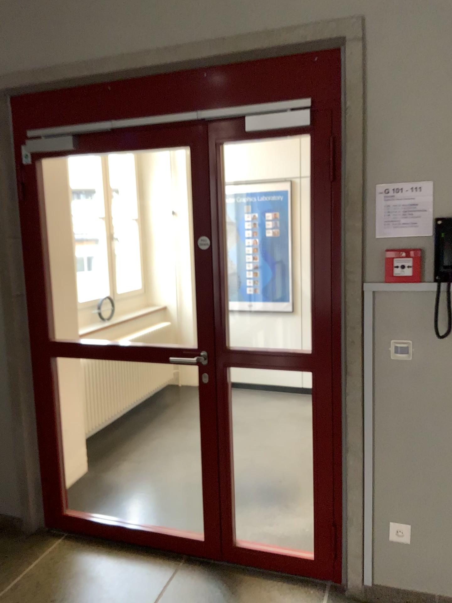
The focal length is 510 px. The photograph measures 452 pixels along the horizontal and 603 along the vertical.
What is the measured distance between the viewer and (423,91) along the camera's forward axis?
76.8 inches

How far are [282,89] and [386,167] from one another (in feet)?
1.84

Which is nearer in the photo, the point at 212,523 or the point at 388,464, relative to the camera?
the point at 388,464

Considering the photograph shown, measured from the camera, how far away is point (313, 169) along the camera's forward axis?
7.08 feet

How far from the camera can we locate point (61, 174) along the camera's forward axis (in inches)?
126

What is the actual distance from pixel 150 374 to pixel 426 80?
367 centimetres

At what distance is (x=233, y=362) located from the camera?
8.00 ft

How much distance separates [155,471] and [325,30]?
2.86 m

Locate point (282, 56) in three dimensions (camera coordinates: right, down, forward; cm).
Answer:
(24, -101, 214)

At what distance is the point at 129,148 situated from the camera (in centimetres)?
243

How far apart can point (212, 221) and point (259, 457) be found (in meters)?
2.06

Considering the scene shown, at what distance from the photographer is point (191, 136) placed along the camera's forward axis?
2.33m

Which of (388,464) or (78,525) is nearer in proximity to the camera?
(388,464)

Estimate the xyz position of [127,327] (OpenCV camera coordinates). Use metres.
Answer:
(-0.95, 0.32, 4.93)

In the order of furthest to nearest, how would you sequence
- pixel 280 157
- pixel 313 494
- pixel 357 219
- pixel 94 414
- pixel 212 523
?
pixel 280 157
pixel 94 414
pixel 212 523
pixel 313 494
pixel 357 219

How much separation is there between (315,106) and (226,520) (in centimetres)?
199

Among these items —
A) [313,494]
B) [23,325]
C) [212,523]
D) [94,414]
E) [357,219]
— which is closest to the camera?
[357,219]

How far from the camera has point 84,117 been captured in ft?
8.21

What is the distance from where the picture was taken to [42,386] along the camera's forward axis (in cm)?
277

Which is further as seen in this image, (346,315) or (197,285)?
(197,285)

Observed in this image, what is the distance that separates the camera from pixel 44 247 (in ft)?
8.85

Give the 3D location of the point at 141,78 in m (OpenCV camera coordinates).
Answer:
(-0.39, -1.02, 2.37)

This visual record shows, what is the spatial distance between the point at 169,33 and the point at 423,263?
1.49m
